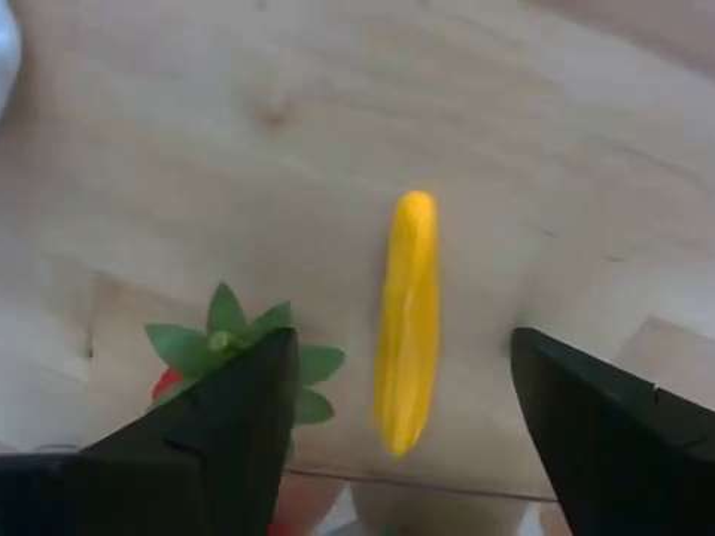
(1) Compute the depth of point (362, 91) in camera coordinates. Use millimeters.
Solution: 91mm
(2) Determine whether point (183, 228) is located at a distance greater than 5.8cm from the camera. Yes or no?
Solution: yes
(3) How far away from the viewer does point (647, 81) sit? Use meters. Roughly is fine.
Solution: 0.08m
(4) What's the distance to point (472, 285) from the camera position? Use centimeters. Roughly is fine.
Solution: 11cm
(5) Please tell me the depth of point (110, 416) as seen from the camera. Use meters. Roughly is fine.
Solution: 0.15m
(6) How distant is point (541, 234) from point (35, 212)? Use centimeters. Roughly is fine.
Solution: 12cm
